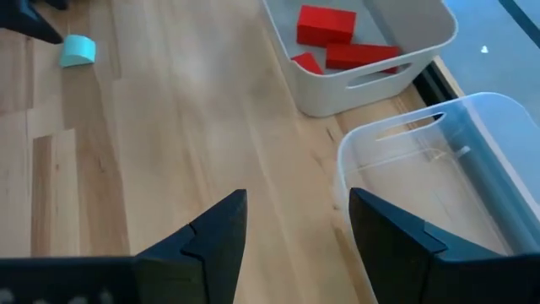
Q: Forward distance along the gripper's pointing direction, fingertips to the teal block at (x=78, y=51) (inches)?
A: Around 9.2 inches forward.
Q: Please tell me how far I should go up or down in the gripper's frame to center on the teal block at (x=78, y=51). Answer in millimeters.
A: It's 55 millimeters up.
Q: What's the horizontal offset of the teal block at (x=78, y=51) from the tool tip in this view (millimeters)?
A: Approximately 237 millimeters to the left.
